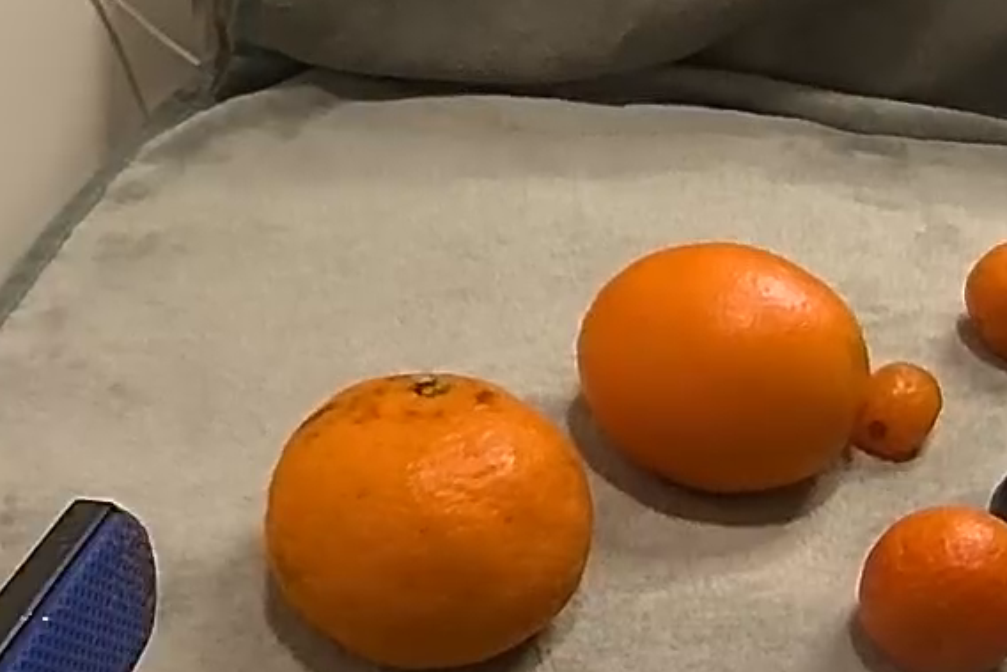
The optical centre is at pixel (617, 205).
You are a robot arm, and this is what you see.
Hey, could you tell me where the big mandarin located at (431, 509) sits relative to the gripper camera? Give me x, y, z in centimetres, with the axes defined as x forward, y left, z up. (20.4, 3.3, -6.1)
